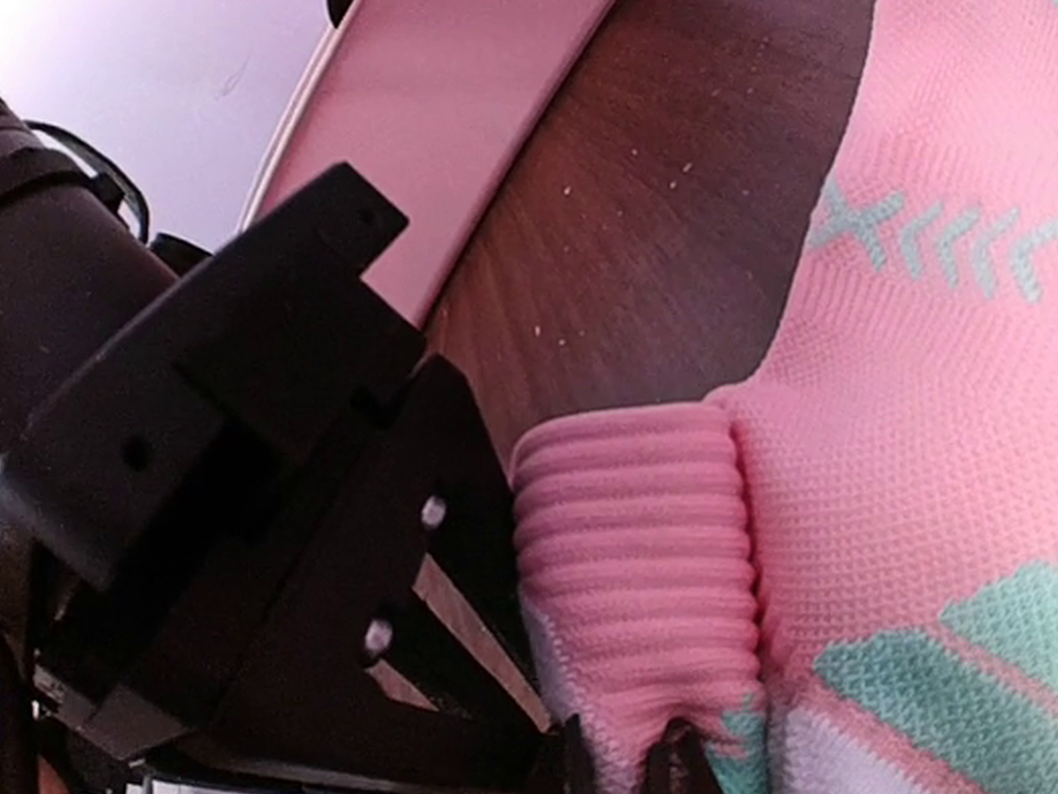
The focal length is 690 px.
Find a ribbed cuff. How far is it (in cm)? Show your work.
Position in the image: (632, 508)
Opposite edges: (531, 628), (754, 600)
Size in the image = sqrt((754 - 531)**2 + (628 - 600)**2) = 225 px
Real size ~ 3.1 cm
Depth = focal length * real size / size in the image = 690 * 3.1 / 225 = 9.5 cm
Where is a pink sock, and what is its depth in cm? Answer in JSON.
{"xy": [920, 567], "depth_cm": 7.1}
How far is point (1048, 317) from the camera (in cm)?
6.7
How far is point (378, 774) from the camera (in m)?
0.072
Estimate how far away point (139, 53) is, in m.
0.431
